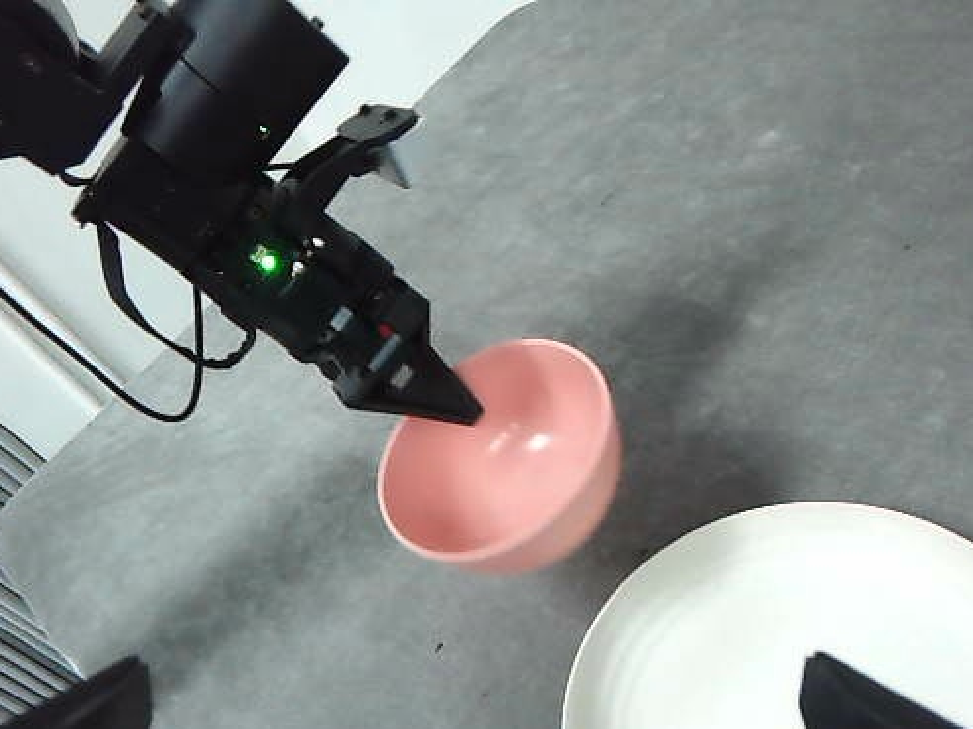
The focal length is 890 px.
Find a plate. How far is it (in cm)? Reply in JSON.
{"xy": [715, 720], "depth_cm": 38.7}
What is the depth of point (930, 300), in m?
0.48
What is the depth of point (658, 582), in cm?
42.4
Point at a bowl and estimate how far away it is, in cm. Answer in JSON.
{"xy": [511, 481], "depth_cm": 46.1}
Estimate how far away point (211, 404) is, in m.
0.74
